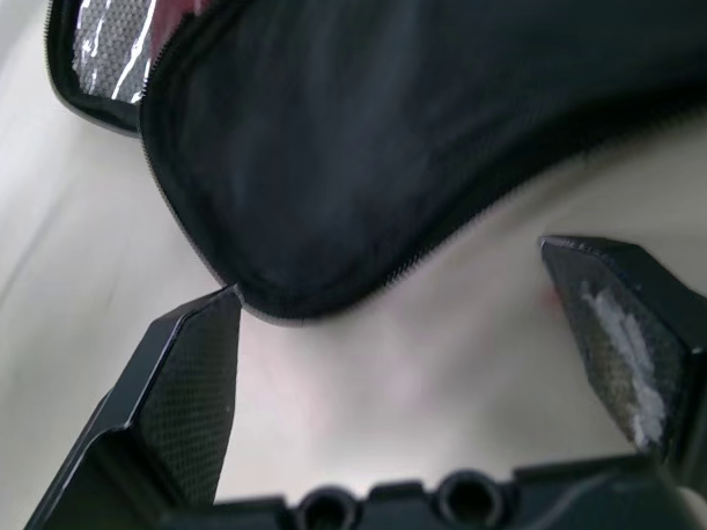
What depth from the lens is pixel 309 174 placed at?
13.4 cm

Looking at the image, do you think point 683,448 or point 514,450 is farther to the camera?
point 514,450

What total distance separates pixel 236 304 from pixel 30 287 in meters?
0.16

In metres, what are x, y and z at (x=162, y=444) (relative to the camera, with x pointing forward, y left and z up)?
(0.064, 0.027, -0.026)

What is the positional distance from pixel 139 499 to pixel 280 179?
0.318 feet

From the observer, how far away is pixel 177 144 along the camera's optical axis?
0.16 meters

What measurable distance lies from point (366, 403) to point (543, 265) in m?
0.05

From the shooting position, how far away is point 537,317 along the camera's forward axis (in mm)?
102

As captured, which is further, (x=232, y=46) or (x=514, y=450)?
(x=232, y=46)

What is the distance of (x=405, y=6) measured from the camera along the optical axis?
13.2 cm

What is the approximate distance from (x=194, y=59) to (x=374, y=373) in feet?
0.42

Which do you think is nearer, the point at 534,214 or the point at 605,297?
the point at 605,297

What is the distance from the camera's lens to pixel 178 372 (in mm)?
71

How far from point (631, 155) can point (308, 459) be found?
10.4cm

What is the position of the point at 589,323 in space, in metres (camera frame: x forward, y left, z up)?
(0.083, -0.043, -0.011)

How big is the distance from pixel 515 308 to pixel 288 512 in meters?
0.07

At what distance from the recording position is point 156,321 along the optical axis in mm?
77

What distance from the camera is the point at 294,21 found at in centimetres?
15.2

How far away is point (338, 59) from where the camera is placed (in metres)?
0.14

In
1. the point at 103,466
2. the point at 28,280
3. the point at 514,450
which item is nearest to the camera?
the point at 103,466

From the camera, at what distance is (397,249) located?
0.11 meters

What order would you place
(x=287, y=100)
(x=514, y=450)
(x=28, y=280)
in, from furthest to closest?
1. (x=28, y=280)
2. (x=287, y=100)
3. (x=514, y=450)

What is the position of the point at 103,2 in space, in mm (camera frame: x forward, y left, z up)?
(221, 125, 131)
